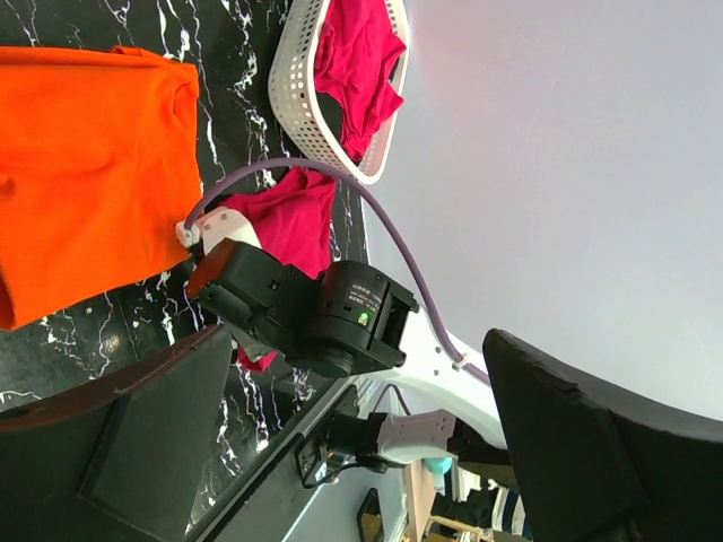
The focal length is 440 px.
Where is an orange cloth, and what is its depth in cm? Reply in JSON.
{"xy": [98, 168], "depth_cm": 34.1}
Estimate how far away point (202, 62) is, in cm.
48.2
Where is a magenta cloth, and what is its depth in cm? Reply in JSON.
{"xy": [359, 50], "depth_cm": 60.4}
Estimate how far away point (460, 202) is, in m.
0.846
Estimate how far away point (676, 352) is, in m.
0.768
